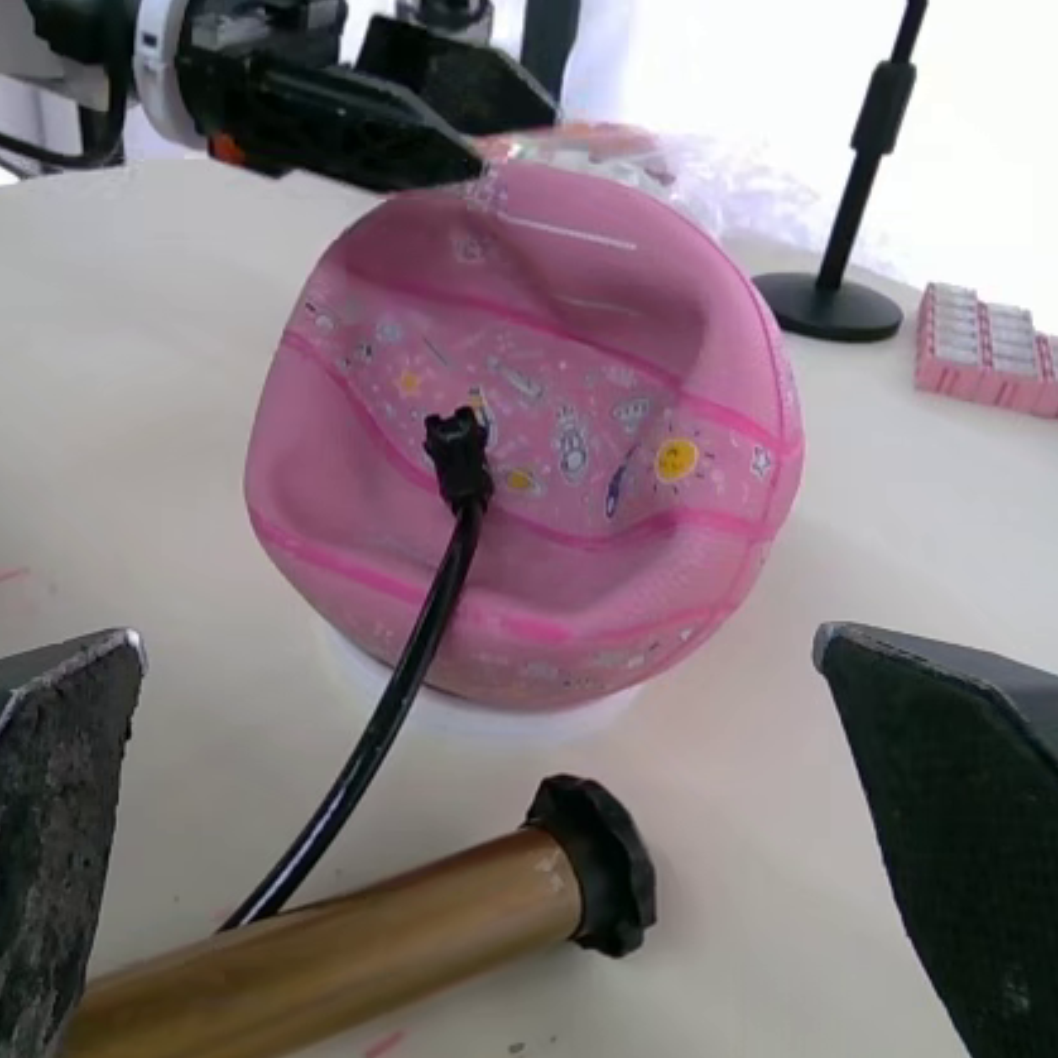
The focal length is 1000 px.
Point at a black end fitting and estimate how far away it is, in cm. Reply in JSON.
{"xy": [584, 819], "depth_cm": 24.6}
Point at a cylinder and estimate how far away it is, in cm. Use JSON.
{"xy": [180, 1021], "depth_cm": 19.8}
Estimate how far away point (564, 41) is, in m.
0.961
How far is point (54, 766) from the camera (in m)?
0.079
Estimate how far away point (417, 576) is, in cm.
27.2
